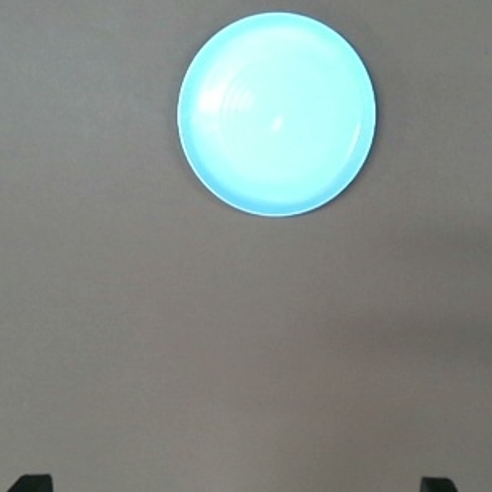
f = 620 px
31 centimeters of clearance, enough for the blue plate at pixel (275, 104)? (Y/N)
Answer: Y
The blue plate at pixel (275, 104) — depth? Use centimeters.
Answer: around 58.5 centimeters
